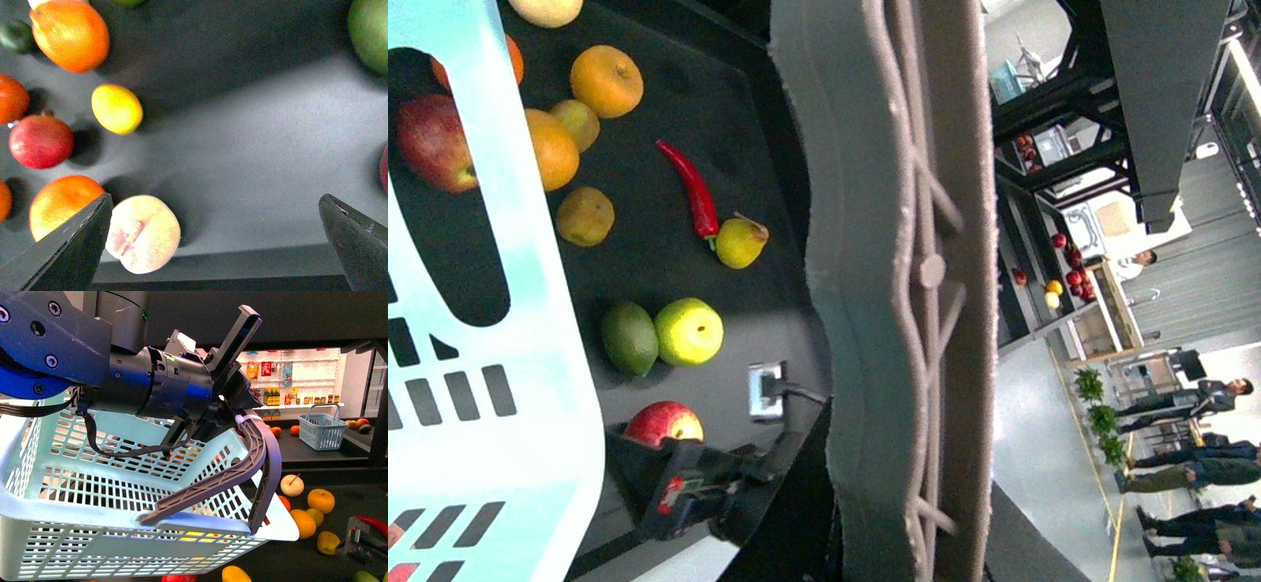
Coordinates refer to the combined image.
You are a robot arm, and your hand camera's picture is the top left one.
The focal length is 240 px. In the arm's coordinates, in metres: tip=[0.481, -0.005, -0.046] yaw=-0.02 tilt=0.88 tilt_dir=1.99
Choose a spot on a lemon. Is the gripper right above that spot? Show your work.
Lemon: at (116, 109)
Going straight down, the gripper lands at: (275, 208)
Offset right in the image ≈ -0.170 m
Offset up in the image ≈ 0.116 m
Image right, in the arm's axes = (cos(yaw), sin(yaw)) = (cos(-0.02), sin(-0.02)) = (1.000, -0.020)
Image up, in the arm's axes = (-sin(yaw), cos(yaw)) = (0.020, 1.000)
Move = offset right × image right + offset up × image up = -0.170 × (1.000, -0.020) + 0.116 × (0.020, 1.000) = (-0.168, 0.119) m
Goal = tip + move = (0.481, -0.005) + (-0.168, 0.119) = (0.313, 0.114) m
Length of the move = √((-0.168)² + 0.119²) = 0.206 m
Lined up (within 0.02 m)? 0.206 ≥ 0.02, so no
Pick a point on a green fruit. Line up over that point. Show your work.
Green fruit: at (370, 27)
Going straight down, the gripper lands at: (275, 208)
Offset right in the image ≈ 0.092 m
Offset up in the image ≈ 0.142 m
Image right, in the arm's axes = (cos(yaw), sin(yaw)) = (cos(-0.02), sin(-0.02)) = (1.000, -0.020)
Image up, in the arm's axes = (-sin(yaw), cos(yaw)) = (0.020, 1.000)
Move = offset right × image right + offset up × image up = 0.092 × (1.000, -0.020) + 0.142 × (0.020, 1.000) = (0.095, 0.140) m
Goal = tip + move = (0.481, -0.005) + (0.095, 0.140) = (0.576, 0.135) m
Length of the move = √(0.095² + 0.140²) = 0.169 m
Lined up before the move (within 0.02 m)? 0.169 ≥ 0.02, so no
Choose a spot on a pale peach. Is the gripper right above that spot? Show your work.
Pale peach: at (144, 233)
Going straight down, the gripper lands at: (275, 208)
Offset right in the image ≈ -0.120 m
Offset up in the image ≈ -0.026 m
Image right, in the arm's axes = (cos(yaw), sin(yaw)) = (cos(-0.02), sin(-0.02)) = (1.000, -0.020)
Image up, in the arm's axes = (-sin(yaw), cos(yaw)) = (0.020, 1.000)
Move = offset right × image right + offset up × image up = -0.120 × (1.000, -0.020) + (-0.026) × (0.020, 1.000) = (-0.121, -0.024) m
Goal = tip + move = (0.481, -0.005) + (-0.121, -0.024) = (0.360, -0.029) m
Length of the move = √((-0.121)² + (-0.024)²) = 0.123 m
Lined up (within 0.02 m)? 0.123 ≥ 0.02, so no
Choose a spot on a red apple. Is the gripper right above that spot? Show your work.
Red apple: at (40, 141)
Going straight down, the gripper lands at: (275, 208)
Offset right in the image ≈ -0.290 m
Offset up in the image ≈ 0.083 m
Image right, in the arm's axes = (cos(yaw), sin(yaw)) = (cos(-0.02), sin(-0.02)) = (1.000, -0.020)
Image up, in the arm's axes = (-sin(yaw), cos(yaw)) = (0.020, 1.000)
Move = offset right × image right + offset up × image up = -0.290 × (1.000, -0.020) + 0.083 × (0.020, 1.000) = (-0.288, 0.089) m
Goal = tip + move = (0.481, -0.005) + (-0.288, 0.089) = (0.193, 0.084) m
Length of the move = √((-0.288)² + 0.089²) = 0.301 m
Lined up (within 0.02 m)? 0.301 ≥ 0.02, so no
